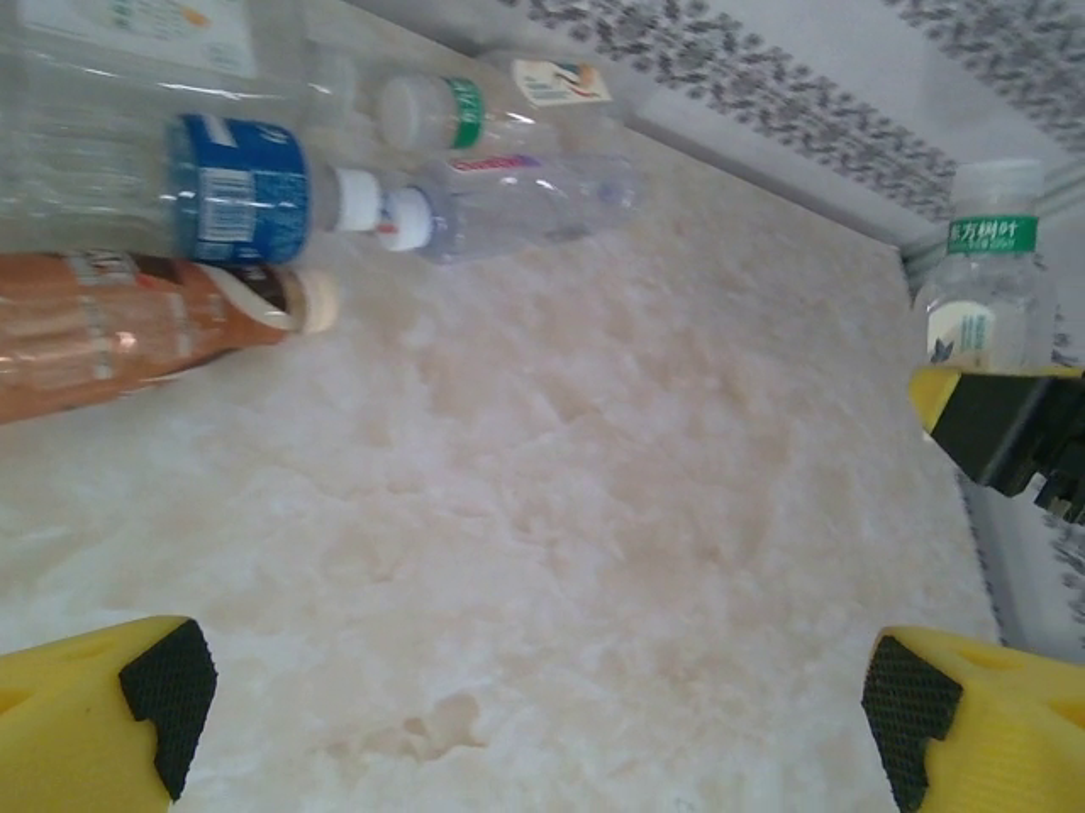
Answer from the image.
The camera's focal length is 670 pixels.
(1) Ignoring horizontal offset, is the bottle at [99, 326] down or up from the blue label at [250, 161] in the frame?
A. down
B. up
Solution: A
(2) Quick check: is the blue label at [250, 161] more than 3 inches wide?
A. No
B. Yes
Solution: A
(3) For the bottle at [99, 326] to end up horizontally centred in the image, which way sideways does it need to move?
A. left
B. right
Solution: B
